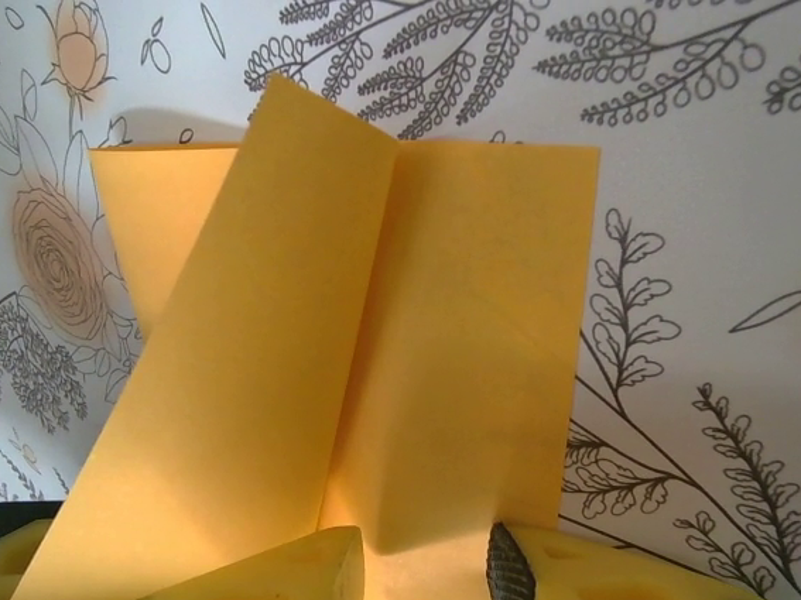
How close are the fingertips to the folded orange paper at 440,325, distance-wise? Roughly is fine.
Around 4cm to the folded orange paper at 440,325.
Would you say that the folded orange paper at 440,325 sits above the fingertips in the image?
Yes.
